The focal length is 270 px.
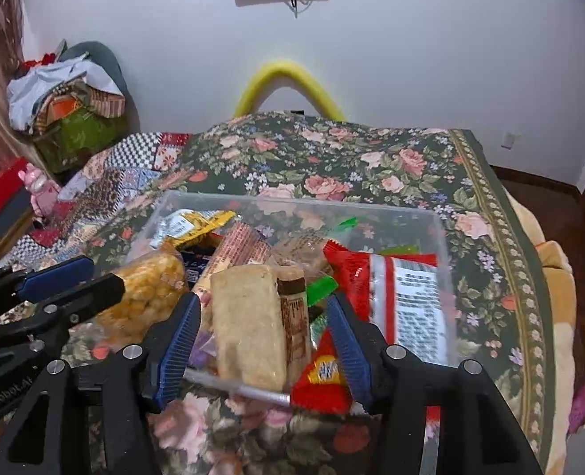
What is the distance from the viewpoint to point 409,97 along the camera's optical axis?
112.0 cm

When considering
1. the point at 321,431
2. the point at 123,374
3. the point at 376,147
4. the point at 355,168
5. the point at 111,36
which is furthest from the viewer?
the point at 111,36

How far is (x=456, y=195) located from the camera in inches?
13.65

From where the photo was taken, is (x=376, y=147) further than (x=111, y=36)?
No

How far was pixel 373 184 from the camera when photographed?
39.7cm

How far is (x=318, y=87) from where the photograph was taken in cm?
115.8

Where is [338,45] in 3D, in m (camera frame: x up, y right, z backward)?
(0.850, 0.229, -0.994)

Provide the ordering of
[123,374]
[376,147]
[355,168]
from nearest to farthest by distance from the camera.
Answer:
[123,374], [355,168], [376,147]

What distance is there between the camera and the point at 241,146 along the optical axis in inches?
17.39

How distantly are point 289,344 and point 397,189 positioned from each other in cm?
31.3

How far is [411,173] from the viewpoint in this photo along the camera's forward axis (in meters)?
0.40

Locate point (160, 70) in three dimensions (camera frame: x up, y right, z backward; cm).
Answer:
(89.7, -67.8, -113.4)

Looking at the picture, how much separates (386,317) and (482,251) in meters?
0.21

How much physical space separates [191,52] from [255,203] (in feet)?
4.26

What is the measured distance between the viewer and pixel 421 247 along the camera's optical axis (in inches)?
8.46

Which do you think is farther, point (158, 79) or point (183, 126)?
point (183, 126)

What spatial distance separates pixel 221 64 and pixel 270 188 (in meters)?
1.13

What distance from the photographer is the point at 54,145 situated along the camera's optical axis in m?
0.99

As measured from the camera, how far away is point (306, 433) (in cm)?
16.9

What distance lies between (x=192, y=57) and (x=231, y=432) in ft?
4.80

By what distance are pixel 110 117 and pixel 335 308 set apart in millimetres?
1567

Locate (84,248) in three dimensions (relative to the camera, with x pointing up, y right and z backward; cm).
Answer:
(-2.0, -33.0, -34.6)
